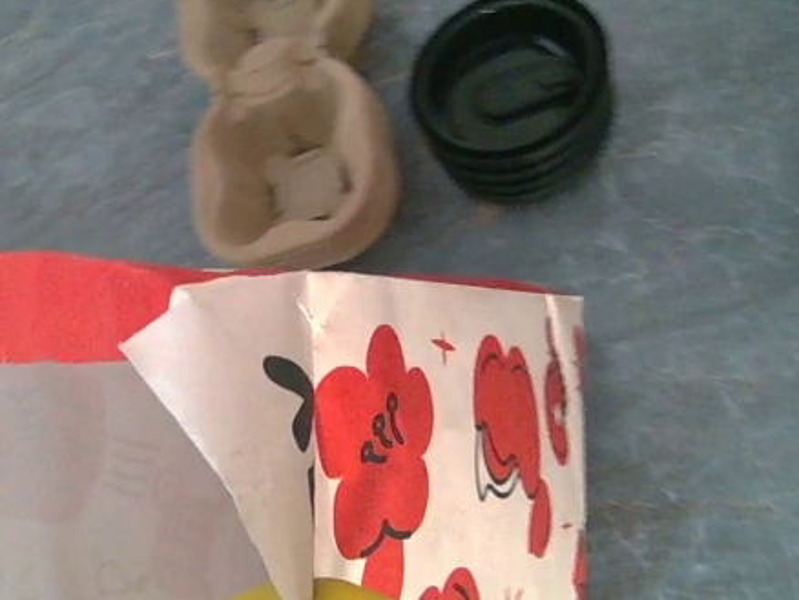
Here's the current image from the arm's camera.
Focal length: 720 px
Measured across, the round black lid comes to 8.4 centimetres.
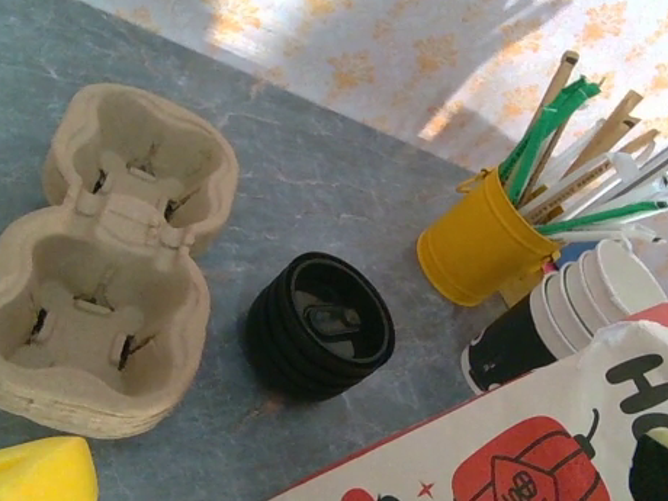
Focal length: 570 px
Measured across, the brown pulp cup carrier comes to 10.3 centimetres.
